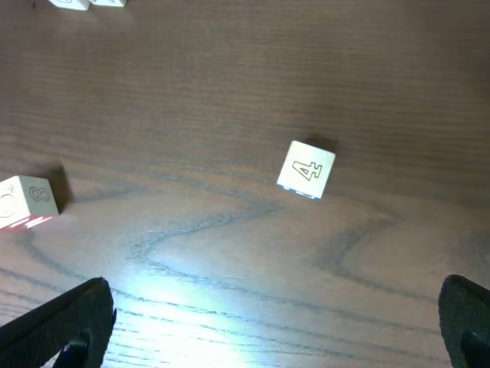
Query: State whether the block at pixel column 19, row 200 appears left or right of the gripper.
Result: left
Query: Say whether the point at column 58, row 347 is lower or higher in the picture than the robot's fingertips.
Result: Lower
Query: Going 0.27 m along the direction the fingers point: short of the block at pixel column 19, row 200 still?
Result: No
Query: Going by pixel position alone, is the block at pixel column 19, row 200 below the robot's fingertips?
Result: No
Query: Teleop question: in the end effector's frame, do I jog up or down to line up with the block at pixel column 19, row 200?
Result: Down
